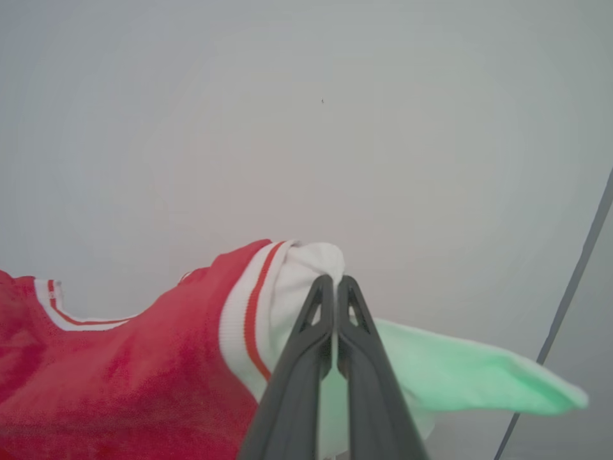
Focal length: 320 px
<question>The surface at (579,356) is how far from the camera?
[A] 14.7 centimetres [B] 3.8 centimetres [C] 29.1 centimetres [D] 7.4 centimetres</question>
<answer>C</answer>
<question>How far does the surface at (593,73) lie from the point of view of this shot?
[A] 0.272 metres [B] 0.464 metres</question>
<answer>A</answer>
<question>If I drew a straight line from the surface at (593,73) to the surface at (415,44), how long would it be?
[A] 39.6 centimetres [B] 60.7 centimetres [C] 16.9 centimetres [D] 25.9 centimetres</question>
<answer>C</answer>
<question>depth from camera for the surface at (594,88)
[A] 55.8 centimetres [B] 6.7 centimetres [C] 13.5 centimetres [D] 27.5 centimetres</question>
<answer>D</answer>
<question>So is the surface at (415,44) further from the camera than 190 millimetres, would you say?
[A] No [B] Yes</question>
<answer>B</answer>
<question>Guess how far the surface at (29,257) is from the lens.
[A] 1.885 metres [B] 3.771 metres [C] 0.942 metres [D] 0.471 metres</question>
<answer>D</answer>
